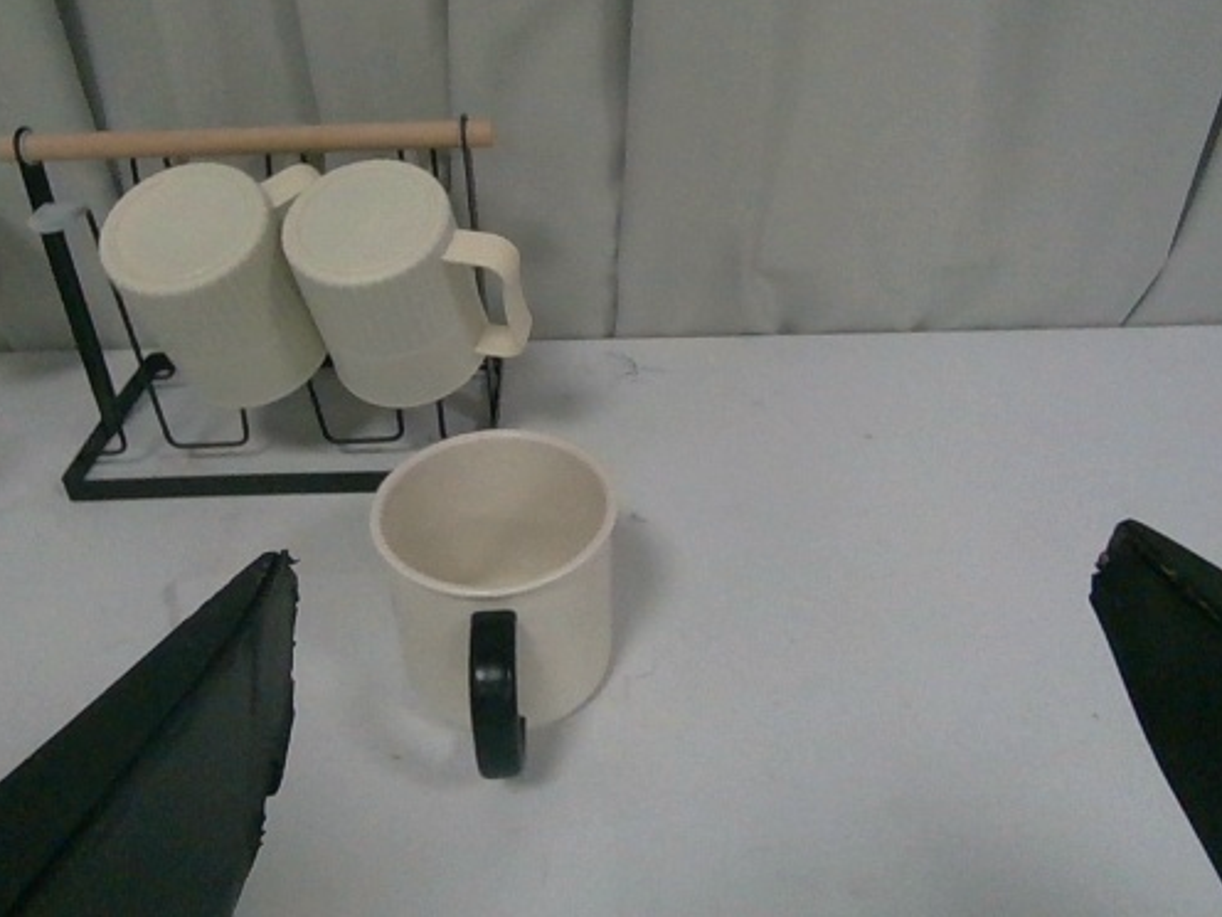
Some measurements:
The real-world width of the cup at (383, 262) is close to 88mm.
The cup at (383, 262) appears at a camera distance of 411mm.
